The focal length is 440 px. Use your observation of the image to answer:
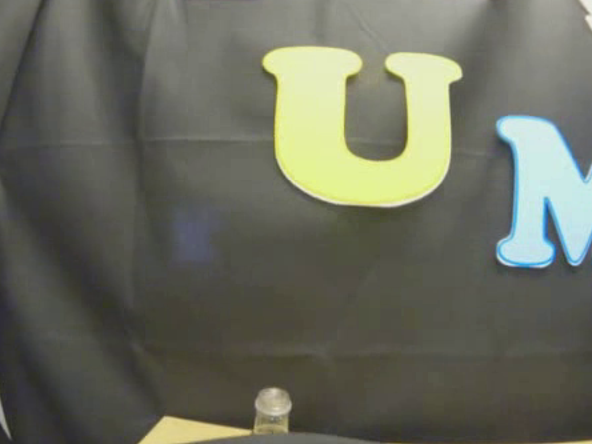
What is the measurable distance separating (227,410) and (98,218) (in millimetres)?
458

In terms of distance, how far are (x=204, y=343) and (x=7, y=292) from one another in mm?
408

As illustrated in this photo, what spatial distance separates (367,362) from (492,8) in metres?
0.804

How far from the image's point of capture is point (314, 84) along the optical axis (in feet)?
2.290

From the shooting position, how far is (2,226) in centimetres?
68.6

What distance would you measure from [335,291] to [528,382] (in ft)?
1.324

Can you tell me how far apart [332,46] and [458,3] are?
28.7cm

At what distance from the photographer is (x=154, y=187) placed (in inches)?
27.91

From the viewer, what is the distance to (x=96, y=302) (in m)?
0.713

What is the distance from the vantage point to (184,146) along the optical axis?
0.709m

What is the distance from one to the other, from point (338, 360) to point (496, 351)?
277 mm

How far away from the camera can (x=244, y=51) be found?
721 millimetres

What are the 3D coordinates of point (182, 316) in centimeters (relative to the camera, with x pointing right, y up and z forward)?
(-19.6, -18.2, 69.4)

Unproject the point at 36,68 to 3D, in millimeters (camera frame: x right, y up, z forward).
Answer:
(-523, 385, 716)

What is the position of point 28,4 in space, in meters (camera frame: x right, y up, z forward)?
(-0.586, 0.597, 0.714)

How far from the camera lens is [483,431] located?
2.063 ft

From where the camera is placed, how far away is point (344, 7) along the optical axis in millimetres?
715

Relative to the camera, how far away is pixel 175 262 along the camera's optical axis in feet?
2.293
